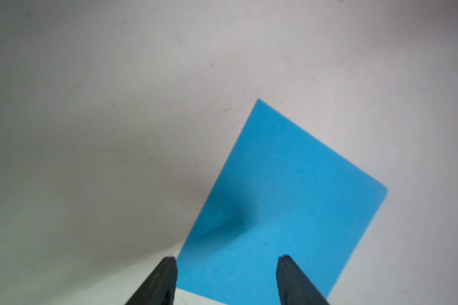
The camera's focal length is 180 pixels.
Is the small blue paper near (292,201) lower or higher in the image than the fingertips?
Higher.
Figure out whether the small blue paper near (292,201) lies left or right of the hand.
right
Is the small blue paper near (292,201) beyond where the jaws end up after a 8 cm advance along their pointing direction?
No.
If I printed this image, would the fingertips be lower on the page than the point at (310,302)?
No.
